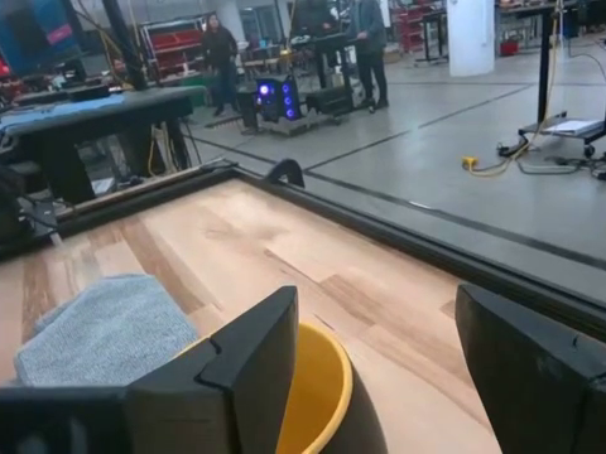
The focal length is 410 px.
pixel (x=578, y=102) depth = 3.48 metres.
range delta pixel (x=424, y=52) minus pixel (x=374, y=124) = 1.27 metres.
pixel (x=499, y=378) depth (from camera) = 0.08 metres.
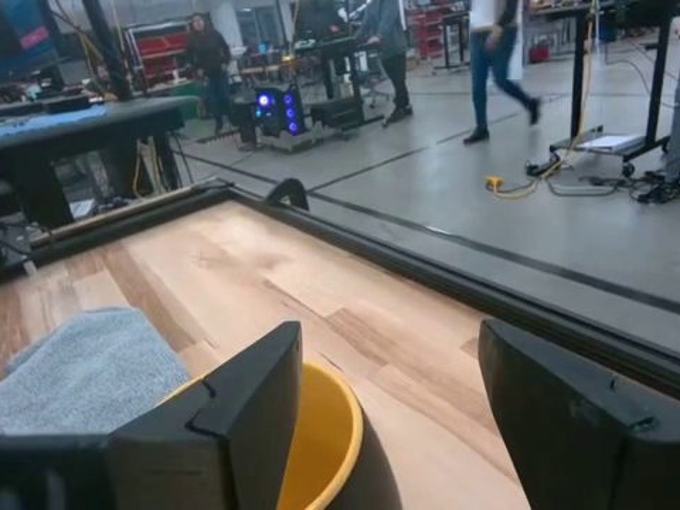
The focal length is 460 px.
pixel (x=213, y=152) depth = 5.53 metres.
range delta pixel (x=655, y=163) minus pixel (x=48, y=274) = 2.25 metres.
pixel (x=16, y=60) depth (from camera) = 0.95 metres.
